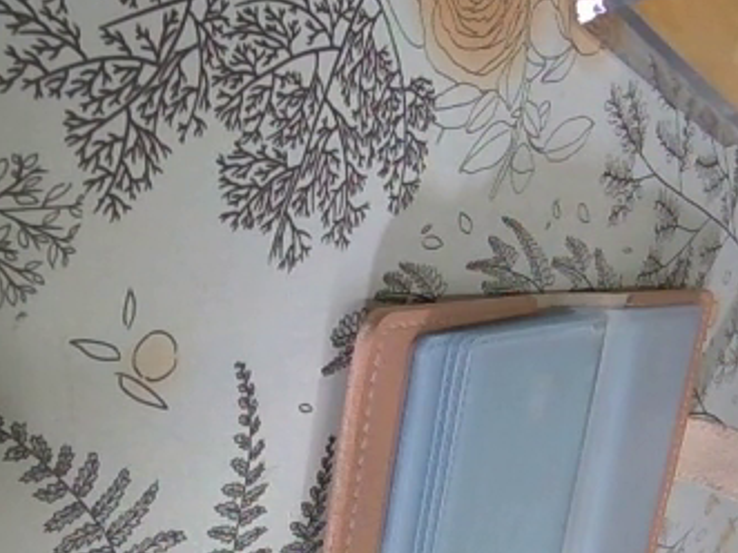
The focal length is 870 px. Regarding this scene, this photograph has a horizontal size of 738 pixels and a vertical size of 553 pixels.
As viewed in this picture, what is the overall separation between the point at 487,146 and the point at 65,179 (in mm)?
89

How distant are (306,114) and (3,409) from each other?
6.0 cm

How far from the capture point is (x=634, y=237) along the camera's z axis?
228mm

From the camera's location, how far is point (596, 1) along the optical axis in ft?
0.613

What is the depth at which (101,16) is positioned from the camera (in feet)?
0.330

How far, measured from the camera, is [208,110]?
116 mm

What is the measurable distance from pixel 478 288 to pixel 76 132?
95mm

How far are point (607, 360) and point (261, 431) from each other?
99 millimetres

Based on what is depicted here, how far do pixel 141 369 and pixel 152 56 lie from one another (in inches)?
1.60

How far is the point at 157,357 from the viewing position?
11.7 cm

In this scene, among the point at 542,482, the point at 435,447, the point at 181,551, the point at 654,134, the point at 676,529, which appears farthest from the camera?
the point at 676,529

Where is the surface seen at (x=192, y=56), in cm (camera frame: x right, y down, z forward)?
(-2.3, -2.8, 11.2)

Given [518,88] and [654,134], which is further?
[654,134]

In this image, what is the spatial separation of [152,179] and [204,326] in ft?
0.076

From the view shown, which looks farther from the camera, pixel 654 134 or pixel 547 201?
pixel 654 134

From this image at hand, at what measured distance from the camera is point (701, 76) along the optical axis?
22.2 cm

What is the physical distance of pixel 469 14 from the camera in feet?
0.508

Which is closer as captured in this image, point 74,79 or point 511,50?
point 74,79

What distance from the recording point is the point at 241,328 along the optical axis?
12.8cm

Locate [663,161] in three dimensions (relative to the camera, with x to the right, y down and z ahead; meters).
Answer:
(0.076, -0.030, 0.231)

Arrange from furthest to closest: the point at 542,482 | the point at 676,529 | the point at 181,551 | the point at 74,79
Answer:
1. the point at 676,529
2. the point at 542,482
3. the point at 181,551
4. the point at 74,79

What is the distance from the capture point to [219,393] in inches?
5.00

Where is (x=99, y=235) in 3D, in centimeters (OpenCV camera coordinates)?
(-3.3, -0.5, 10.6)
